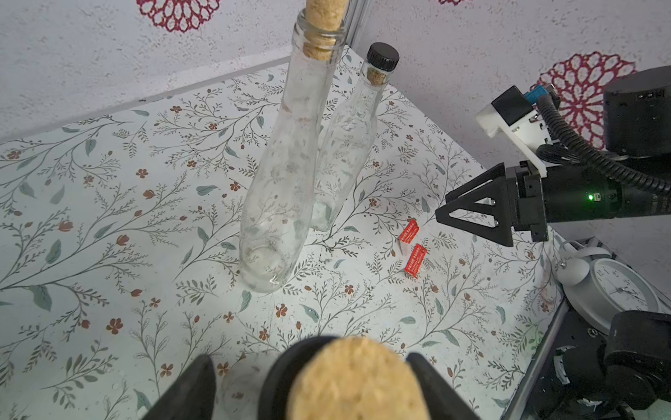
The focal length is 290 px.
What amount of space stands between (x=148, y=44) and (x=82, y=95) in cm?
13.6

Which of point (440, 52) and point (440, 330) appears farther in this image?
point (440, 52)

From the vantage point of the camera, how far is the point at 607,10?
49.4 cm

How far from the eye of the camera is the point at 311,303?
1.289ft

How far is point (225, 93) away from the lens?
0.55 m

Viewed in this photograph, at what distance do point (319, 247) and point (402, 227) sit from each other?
0.16 m

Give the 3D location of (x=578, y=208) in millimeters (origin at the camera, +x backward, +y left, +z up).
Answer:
(-299, -236, 2)

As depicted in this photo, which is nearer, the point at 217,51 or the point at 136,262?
the point at 136,262

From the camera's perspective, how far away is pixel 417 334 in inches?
16.38

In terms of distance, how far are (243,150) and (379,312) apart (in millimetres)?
332

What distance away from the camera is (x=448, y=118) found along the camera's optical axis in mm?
741

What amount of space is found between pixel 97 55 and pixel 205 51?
7.40 inches

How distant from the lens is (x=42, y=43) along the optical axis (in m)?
0.37

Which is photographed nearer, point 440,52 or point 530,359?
point 530,359

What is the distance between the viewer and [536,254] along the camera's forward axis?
0.56 metres

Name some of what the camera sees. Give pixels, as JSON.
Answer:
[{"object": "cork", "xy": [358, 402]}]

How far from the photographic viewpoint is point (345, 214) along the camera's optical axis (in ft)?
1.59

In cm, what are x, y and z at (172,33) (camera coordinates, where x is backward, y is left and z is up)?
(-48.6, 29.3, 29.7)
